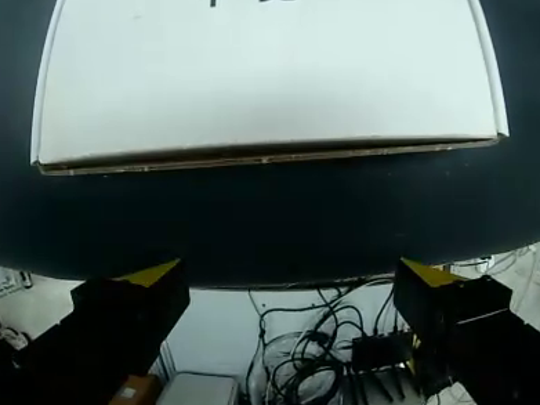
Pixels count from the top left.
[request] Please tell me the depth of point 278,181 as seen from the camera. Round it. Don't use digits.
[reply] thirteen centimetres
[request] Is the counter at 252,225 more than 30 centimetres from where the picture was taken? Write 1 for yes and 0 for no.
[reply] 0
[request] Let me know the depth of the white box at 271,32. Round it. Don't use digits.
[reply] nine centimetres
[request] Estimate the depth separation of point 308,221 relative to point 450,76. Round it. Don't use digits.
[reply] five centimetres
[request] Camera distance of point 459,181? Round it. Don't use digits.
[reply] thirteen centimetres
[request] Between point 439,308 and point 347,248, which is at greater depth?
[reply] point 347,248
